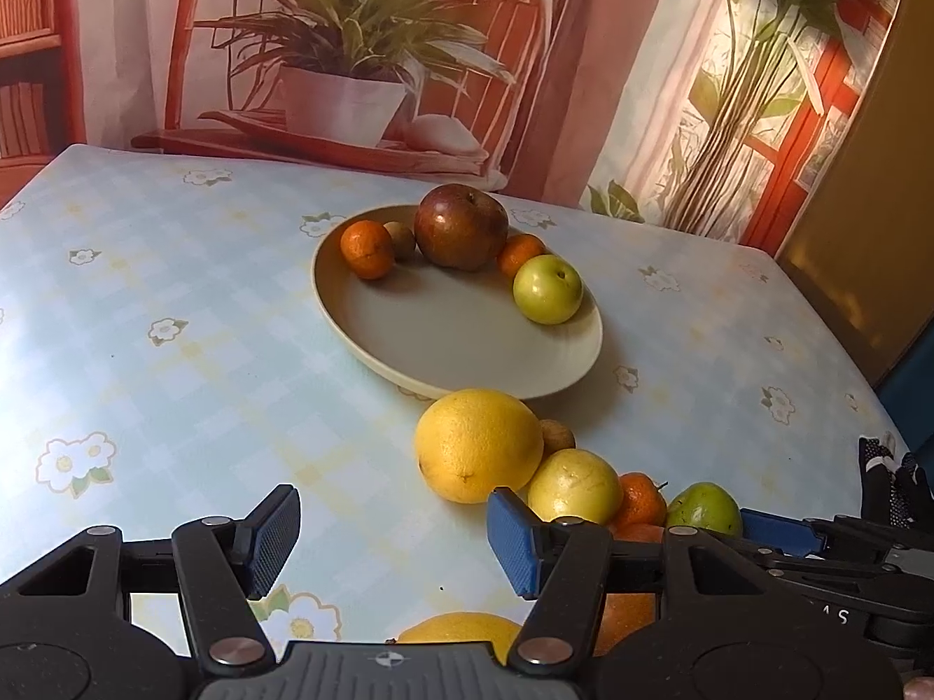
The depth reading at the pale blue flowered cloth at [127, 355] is 28.4 centimetres.
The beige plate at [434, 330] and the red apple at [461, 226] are 7.5 centimetres apart.
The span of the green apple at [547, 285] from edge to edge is 4.7 centimetres.
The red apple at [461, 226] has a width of 6.6 centimetres.
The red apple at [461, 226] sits 34.1 centimetres from the camera.
